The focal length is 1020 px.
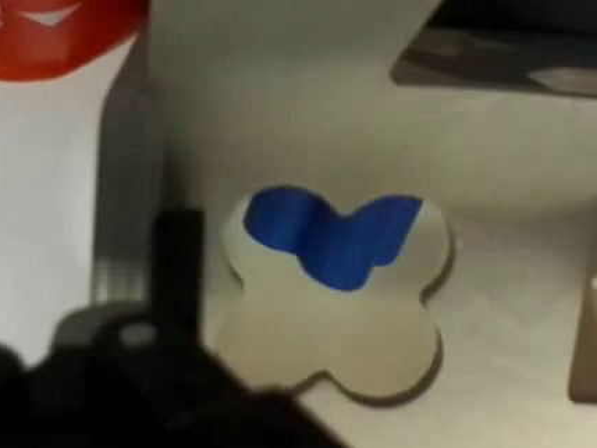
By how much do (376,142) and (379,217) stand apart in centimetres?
1.2

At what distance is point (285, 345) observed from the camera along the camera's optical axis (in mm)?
165

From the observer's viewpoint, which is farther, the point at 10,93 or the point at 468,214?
the point at 10,93

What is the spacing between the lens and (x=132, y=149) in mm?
143

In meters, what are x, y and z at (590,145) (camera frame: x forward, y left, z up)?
(0.162, -0.045, 0.012)

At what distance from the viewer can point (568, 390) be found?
174 millimetres

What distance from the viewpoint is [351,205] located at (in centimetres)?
15.9

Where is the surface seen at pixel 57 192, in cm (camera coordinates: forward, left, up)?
(29.2, 7.0, 0.9)

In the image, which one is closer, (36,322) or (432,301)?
(432,301)

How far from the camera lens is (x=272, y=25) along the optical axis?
5.85 inches

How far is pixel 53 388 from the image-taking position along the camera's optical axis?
0.388 feet

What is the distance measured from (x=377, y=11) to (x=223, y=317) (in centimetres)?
5.3

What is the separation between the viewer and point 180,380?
112 millimetres

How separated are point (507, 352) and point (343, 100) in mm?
51

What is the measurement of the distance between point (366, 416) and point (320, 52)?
62 millimetres

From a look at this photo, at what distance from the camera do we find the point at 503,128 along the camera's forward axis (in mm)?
159

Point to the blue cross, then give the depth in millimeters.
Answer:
(338, 240), 160 millimeters
